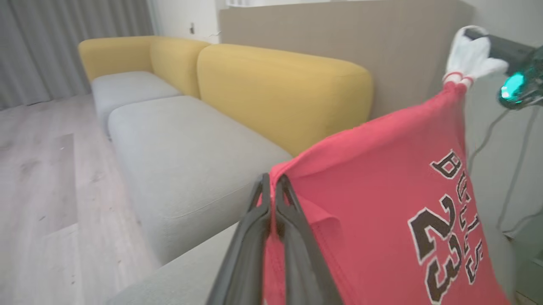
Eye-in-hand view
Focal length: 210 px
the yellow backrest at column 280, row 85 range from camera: 869 millimeters
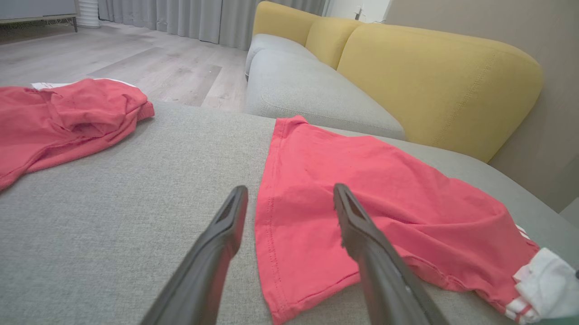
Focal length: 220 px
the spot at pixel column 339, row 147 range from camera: 347 millimeters
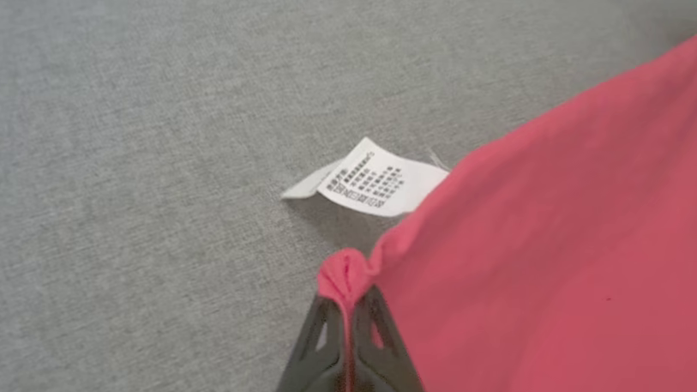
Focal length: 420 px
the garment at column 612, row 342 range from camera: 159 millimeters
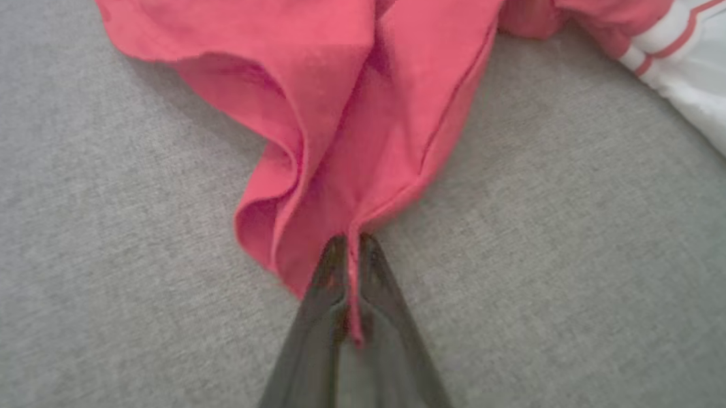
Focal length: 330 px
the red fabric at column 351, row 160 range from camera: 111 millimeters
